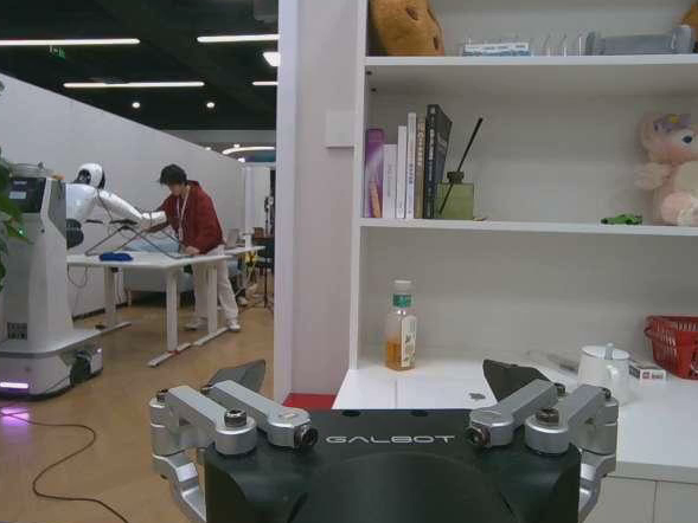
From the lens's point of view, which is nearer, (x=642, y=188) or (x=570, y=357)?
(x=642, y=188)

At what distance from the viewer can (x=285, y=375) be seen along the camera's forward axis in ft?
4.369

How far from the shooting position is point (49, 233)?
265.3 cm

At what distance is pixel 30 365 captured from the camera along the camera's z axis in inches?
103.58

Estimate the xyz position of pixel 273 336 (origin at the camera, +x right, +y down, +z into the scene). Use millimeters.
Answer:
(-679, 675, 4185)

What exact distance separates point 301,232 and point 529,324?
0.663m

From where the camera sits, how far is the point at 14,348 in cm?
264.8

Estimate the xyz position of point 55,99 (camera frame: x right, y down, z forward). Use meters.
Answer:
(-2.606, -1.436, 4.121)

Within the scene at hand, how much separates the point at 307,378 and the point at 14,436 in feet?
6.084

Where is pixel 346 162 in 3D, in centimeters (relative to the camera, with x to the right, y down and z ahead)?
(-0.6, -26.9, 127.0)

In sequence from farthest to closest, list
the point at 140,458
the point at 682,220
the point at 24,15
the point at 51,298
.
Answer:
the point at 24,15
the point at 51,298
the point at 140,458
the point at 682,220

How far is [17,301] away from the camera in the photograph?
8.691 feet

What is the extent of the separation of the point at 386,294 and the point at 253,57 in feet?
17.247

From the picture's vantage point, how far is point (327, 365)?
1.327 m

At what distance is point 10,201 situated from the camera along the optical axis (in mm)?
2250

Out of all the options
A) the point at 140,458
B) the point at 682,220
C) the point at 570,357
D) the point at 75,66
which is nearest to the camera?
the point at 682,220

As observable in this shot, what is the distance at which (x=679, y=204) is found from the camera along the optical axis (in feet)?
3.288

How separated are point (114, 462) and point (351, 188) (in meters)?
1.702

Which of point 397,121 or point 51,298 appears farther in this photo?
point 51,298

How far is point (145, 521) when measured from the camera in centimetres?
166.5

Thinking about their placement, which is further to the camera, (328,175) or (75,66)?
(75,66)

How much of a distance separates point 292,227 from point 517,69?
0.680m

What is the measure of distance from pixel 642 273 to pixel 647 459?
651 millimetres
